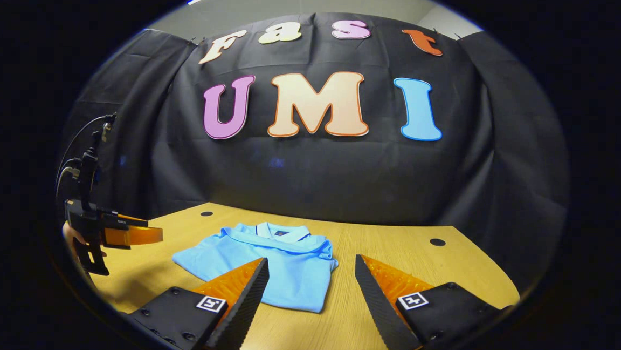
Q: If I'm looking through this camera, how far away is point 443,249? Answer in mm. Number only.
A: 337
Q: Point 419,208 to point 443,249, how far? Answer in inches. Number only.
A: 8.7
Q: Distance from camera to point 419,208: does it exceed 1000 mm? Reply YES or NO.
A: NO
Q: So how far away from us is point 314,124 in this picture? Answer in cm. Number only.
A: 59.0
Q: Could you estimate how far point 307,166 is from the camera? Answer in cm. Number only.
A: 60.9
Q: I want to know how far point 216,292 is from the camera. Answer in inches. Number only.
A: 2.7
